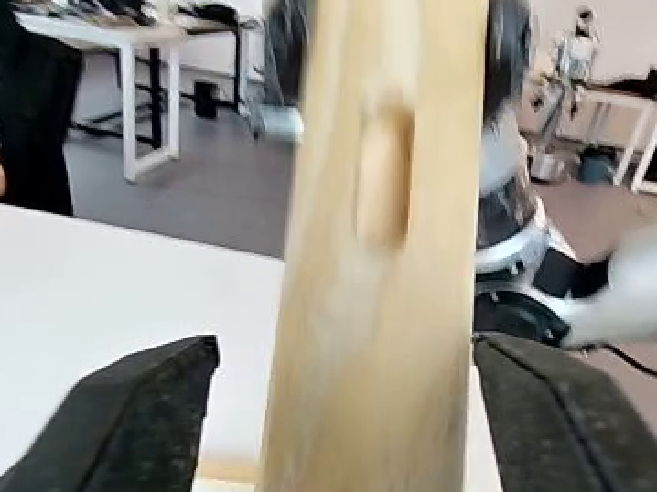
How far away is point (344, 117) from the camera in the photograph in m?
0.11

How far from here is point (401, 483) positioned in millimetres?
89

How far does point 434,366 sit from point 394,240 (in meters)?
0.02

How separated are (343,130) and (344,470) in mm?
61

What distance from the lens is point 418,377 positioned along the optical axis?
9.3 centimetres

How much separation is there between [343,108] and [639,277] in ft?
0.99

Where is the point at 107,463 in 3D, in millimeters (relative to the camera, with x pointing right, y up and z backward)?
(-24, -24, -58)

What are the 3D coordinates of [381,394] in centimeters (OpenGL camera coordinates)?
(0.9, -2.5, -9.2)

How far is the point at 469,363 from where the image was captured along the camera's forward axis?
95mm

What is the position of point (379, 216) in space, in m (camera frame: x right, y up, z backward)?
(0.009, 0.005, -0.101)

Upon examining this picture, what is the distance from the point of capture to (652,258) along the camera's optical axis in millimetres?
339

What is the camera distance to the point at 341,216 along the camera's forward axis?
3.97 inches

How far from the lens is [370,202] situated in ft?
0.33

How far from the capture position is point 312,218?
0.10 m

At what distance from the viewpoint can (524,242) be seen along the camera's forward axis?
1.147 feet
